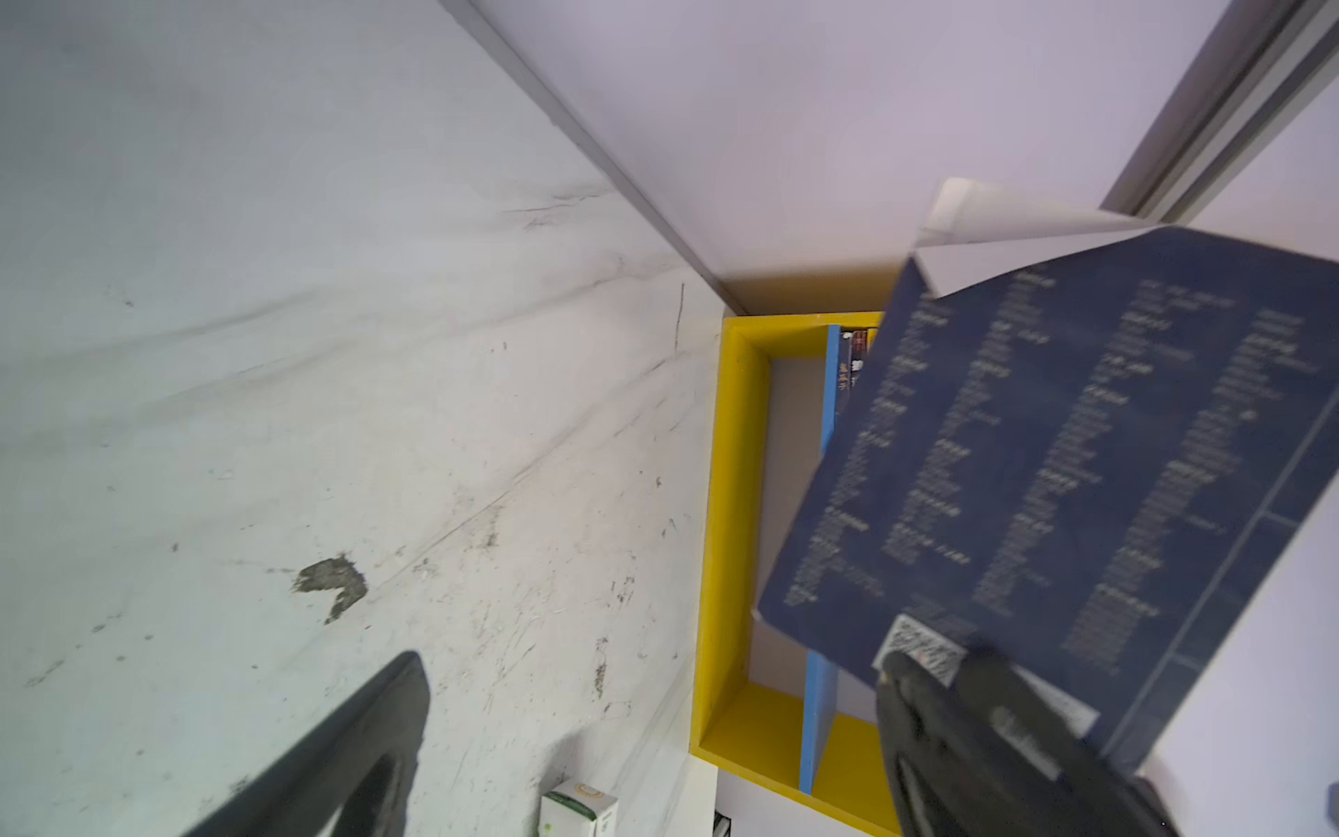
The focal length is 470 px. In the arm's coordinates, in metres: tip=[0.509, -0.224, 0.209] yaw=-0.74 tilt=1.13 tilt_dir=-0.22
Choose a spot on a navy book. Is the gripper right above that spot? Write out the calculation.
Navy book: at (1081, 460)
Going straight down, the gripper lands at: (229, 555)
Offset right in the picture ≈ 0.133 m
Offset up in the picture ≈ 0.034 m
Picture right, in the arm's axes = (cos(yaw), sin(yaw)) = (cos(-0.74), sin(-0.74)) = (0.738, -0.674)
Picture up, in the arm's axes = (-sin(yaw), cos(yaw)) = (0.674, 0.738)
Move = offset right · picture right + offset up · picture up = 0.133 · (0.738, -0.674) + 0.034 · (0.674, 0.738) = (0.121, -0.065) m
New position = tip + move = (0.509, -0.224) + (0.121, -0.065) = (0.630, -0.289) m
Length of the move = √(0.121² + (-0.065)²) = 0.137 m
Lined up (within 0.02 m)? 0.137 ≥ 0.02, so no
